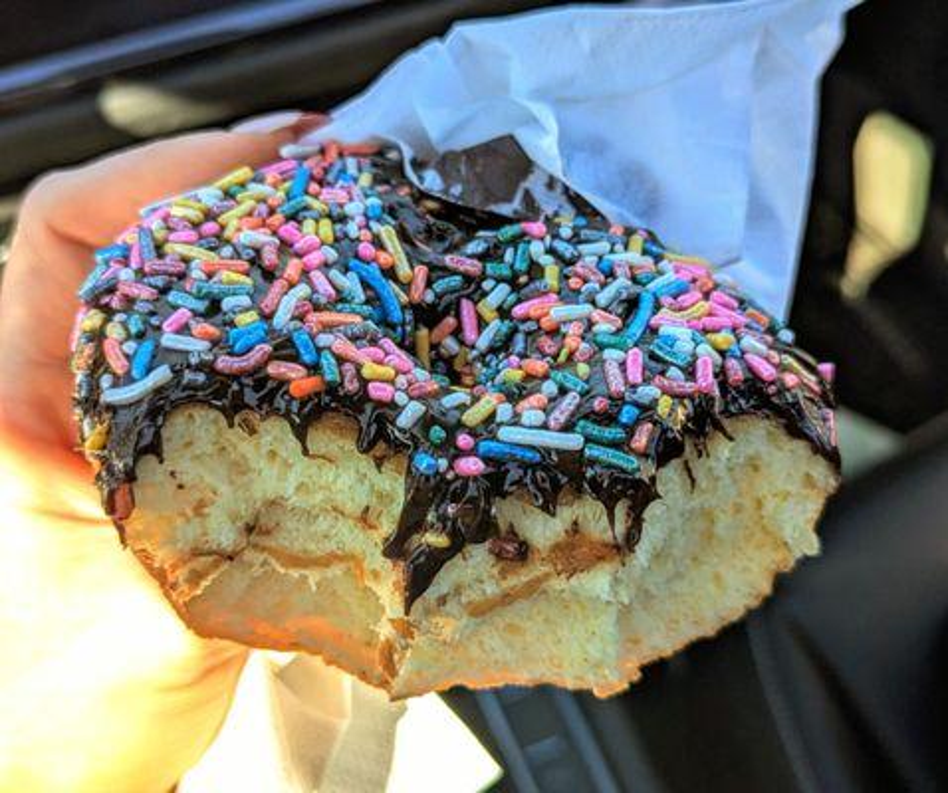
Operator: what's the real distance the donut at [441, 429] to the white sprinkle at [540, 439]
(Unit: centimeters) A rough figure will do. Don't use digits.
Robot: one centimetre
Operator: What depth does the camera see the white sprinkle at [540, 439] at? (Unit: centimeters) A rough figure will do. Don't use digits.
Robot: twenty-two centimetres
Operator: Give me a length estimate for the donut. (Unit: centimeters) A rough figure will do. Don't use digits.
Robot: nine centimetres
